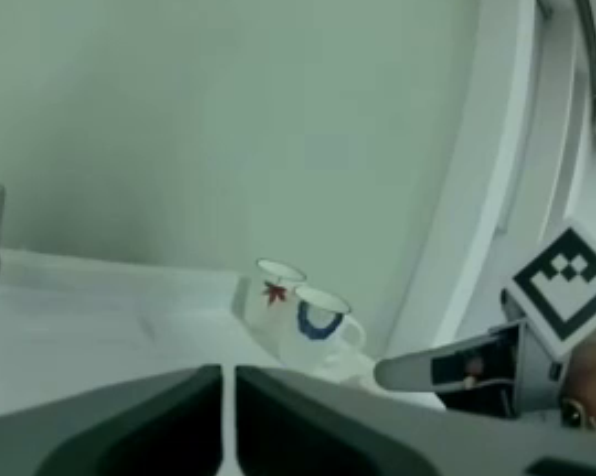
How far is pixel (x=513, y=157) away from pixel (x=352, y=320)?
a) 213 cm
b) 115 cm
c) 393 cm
b) 115 cm
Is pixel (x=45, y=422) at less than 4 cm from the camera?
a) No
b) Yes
a) No
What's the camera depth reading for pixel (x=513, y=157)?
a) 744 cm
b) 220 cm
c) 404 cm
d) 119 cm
d) 119 cm
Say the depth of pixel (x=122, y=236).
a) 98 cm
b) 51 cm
b) 51 cm
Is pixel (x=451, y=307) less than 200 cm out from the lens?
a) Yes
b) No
a) Yes
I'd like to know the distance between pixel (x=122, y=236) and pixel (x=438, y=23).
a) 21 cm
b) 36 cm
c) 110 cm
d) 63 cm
c) 110 cm
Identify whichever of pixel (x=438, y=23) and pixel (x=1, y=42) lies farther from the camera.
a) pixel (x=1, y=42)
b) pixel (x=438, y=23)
b) pixel (x=438, y=23)
